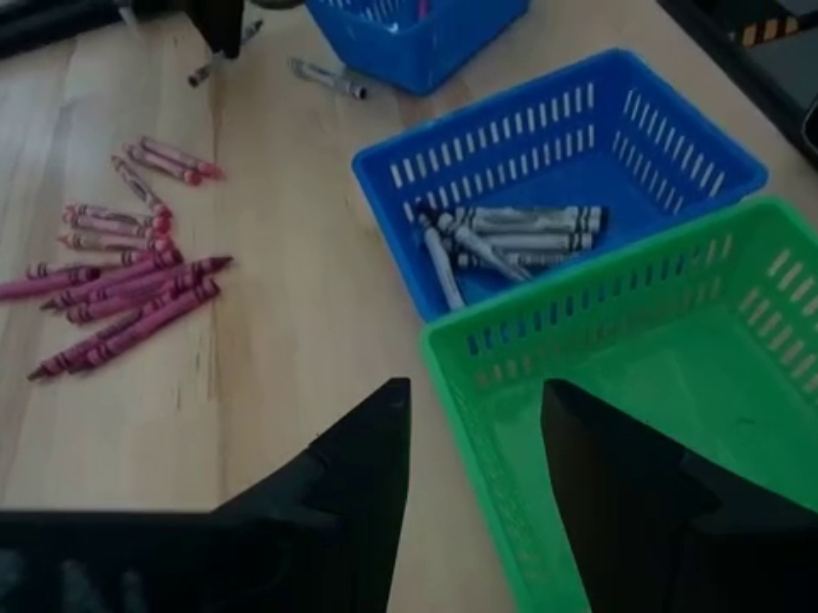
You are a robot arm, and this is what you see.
[request] Judging by the camera image, is 'the gripper is not to the right of the silver-grey crayon @ (x=312, y=74)' false or true?
[reply] False.
[request] To move the blue basket @ (x=588, y=138) farther from the middle of the picture, which way would it have to go, right or left?
[reply] Right.
